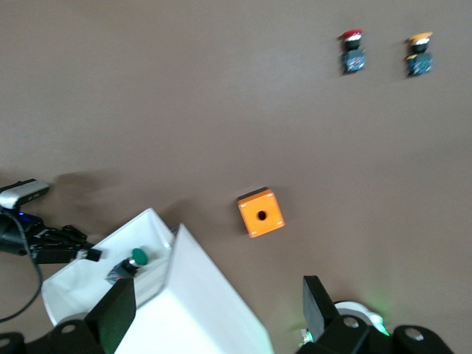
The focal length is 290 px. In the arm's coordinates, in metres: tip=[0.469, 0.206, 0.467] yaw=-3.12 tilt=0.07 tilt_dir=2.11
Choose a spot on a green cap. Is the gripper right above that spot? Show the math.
Green cap: at (140, 257)
Where the gripper would land: (222, 167)
Offset right in the image ≈ -0.164 m
Offset up in the image ≈ -0.163 m
Image right, in the arm's axes = (cos(yaw), sin(yaw)) = (cos(-3.12), sin(-3.12)) = (-1.000, -0.022)
Image up, in the arm's axes = (-sin(yaw), cos(yaw)) = (0.022, -1.000)
Move = offset right × image right + offset up × image up = -0.164 × (-1.000, -0.022) + (-0.163) × (0.022, -1.000) = (0.160, 0.167) m
Target = tip + move = (0.469, 0.206) + (0.160, 0.167) = (0.629, 0.373) m
Length of the move = √(0.160² + 0.167²) = 0.231 m
Lined up (within 0.02 m)? 0.231 ≥ 0.02, so no
